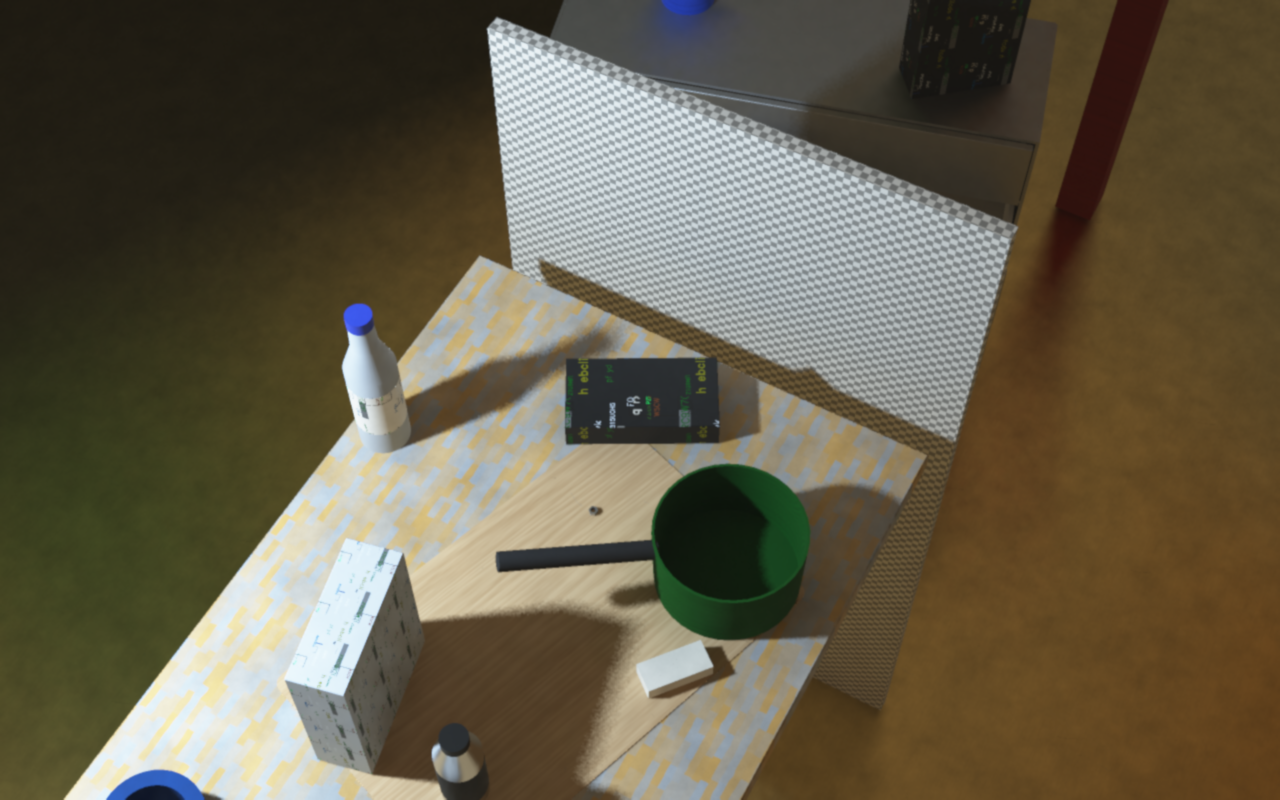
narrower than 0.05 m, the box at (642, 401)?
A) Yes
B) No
B) No
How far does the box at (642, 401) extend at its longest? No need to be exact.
0.2 m
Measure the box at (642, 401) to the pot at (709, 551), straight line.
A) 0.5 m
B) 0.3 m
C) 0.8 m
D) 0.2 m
D) 0.2 m
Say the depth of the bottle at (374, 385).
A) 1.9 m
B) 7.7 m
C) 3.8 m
A) 1.9 m
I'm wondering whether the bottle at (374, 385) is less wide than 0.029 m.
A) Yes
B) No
B) No
